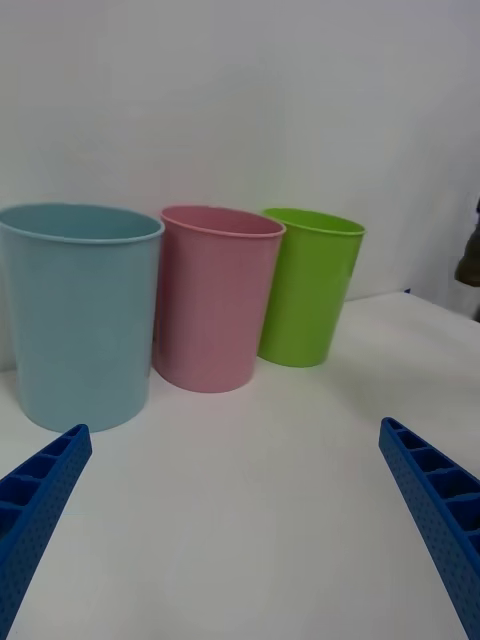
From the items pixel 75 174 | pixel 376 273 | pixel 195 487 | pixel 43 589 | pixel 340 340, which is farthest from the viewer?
pixel 376 273

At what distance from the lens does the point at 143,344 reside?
438 mm

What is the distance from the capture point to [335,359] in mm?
671

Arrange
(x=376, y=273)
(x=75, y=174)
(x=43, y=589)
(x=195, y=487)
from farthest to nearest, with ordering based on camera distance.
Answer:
1. (x=376, y=273)
2. (x=75, y=174)
3. (x=195, y=487)
4. (x=43, y=589)

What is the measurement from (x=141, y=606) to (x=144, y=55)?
0.56 metres

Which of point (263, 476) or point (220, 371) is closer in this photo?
point (263, 476)

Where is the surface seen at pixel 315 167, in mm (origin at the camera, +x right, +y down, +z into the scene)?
(139, -279, 707)

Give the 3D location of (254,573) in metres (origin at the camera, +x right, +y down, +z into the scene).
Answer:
(0.013, 0.205, 0.318)

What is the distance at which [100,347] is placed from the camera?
396 millimetres

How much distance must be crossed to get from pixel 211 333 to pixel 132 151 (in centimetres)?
25.8

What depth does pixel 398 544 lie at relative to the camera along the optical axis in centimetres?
36.3

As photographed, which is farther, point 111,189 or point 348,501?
point 111,189

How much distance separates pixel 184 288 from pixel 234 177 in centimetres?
24.0

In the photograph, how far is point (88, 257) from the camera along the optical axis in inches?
13.83

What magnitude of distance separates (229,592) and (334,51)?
739 mm

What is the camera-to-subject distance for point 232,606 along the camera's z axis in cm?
29.5

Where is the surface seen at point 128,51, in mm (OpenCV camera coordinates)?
(-129, -318, 457)

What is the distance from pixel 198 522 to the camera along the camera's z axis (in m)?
0.35

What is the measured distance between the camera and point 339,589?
31.8 centimetres

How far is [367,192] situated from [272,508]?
0.68 m

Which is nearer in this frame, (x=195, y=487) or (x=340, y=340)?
(x=195, y=487)

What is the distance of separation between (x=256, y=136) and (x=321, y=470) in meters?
0.49

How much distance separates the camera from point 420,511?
4.54 inches
